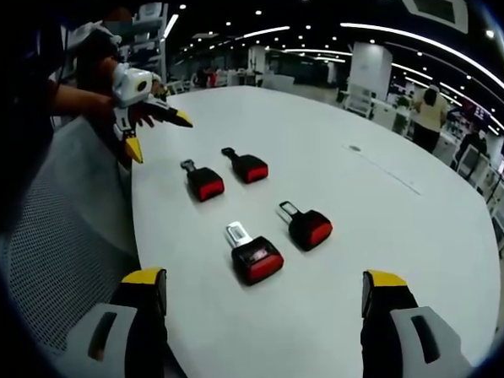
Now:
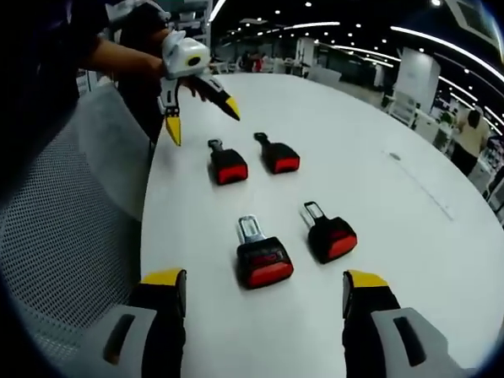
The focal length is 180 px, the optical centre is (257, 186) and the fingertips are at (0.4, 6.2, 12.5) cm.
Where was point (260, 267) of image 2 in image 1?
[255, 263]
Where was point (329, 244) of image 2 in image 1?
[309, 233]
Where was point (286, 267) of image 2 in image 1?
[277, 260]
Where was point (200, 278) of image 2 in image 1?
[204, 283]
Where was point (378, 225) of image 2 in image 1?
[349, 211]
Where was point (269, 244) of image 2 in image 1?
[258, 243]
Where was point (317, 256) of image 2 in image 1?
[300, 245]
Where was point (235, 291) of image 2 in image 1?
[238, 288]
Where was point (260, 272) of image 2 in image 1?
[256, 267]
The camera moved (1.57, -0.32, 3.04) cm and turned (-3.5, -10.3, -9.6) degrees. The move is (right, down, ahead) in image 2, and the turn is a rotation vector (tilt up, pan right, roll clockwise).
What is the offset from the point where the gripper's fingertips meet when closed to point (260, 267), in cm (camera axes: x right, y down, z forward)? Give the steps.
Same point in image 1: (255, 263)
Lens distortion: too large to triangulate
Estimated depth ~ 16.2 cm
Right of the camera ~ 0.3 cm
Down from the camera ~ 7.9 cm
From the fingertips = (right, down, depth) - fingertips = (0.3, 7.9, 16.2) - (0.4, 6.2, 12.5) = (-0.1, 1.7, 3.7) cm
Would closing now pinch that exact spot? no
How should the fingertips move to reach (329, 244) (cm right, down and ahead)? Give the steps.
Same point in image 1: (309, 233)
Lens distortion: too large to triangulate
Estimated depth ~ 18.1 cm
Right of the camera ~ 8.0 cm
Down from the camera ~ 6.5 cm
From the fingertips = (right, down, depth) - fingertips = (8.0, 6.5, 18.1) - (0.4, 6.2, 12.5) = (7.6, 0.3, 5.6) cm
Would closing now pinch that exact spot? no
